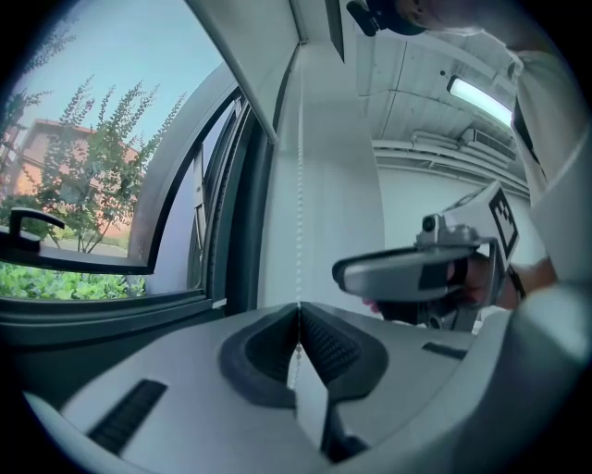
Nearer to camera: the surface at 323,151, or the surface at 201,290? the surface at 201,290
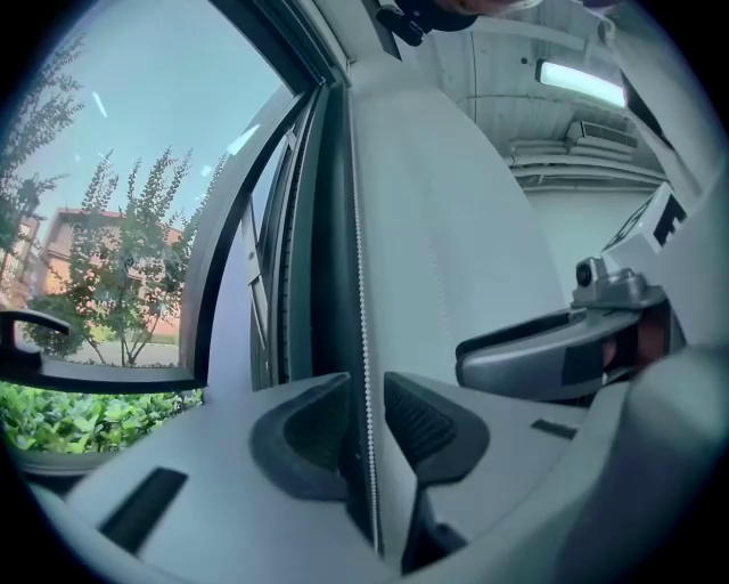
Nearer to camera: the surface at 251,252, or the surface at 304,267? the surface at 304,267
